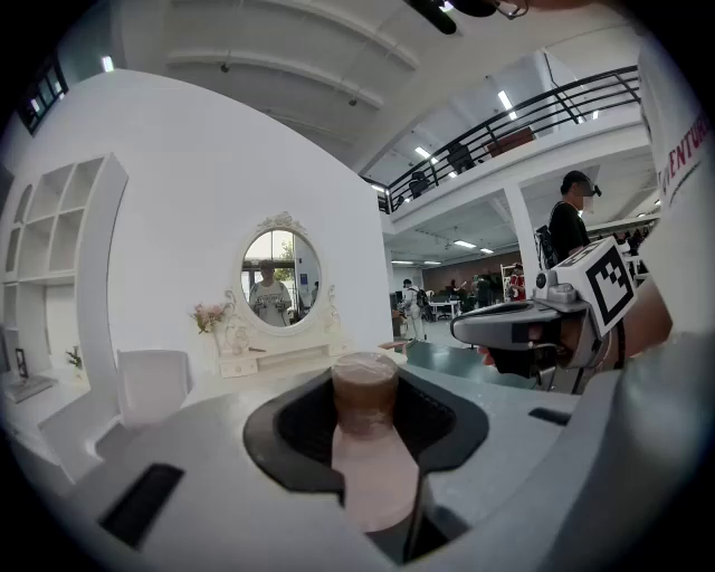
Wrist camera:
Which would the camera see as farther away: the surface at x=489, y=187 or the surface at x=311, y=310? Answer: the surface at x=489, y=187
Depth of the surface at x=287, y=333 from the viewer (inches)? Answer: 36.0 inches
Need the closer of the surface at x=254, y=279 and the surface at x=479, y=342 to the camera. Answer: the surface at x=479, y=342
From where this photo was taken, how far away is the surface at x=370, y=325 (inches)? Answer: 49.9 inches
